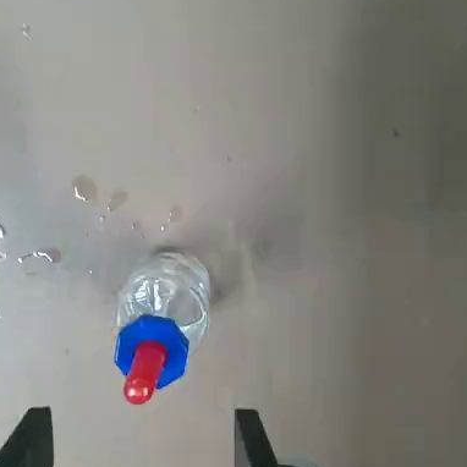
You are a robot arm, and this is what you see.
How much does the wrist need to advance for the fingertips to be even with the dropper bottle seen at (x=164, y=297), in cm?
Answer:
10.5 centimetres ahead.
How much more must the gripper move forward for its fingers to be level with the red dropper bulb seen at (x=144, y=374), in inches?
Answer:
About 1.9 inches.
